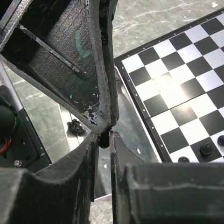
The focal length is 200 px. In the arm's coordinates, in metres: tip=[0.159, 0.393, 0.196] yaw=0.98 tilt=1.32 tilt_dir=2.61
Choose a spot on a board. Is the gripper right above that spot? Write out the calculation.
Board: pixel (214, 88)
Where the gripper would land: (104, 136)
Error right in the picture ~ 0.131 m
Error up in the picture ~ 0.121 m
Picture right, in the arm's axes = (cos(yaw), sin(yaw)) = (cos(0.98), sin(0.98)) = (0.557, 0.830)
Picture up, in the arm's axes = (-sin(yaw), cos(yaw)) = (-0.830, 0.557)
Move = error right * picture right + error up * picture up = 0.131 * (0.557, 0.830) + 0.121 * (-0.830, 0.557) = (-0.027, 0.176) m
Target = tip + move = (0.159, 0.393) + (-0.027, 0.176) = (0.132, 0.569) m
Distance to move = sqrt((-0.027)**2 + 0.176**2) = 0.178 m
Lined up (within 0.02 m)? 0.178 >= 0.02, so no
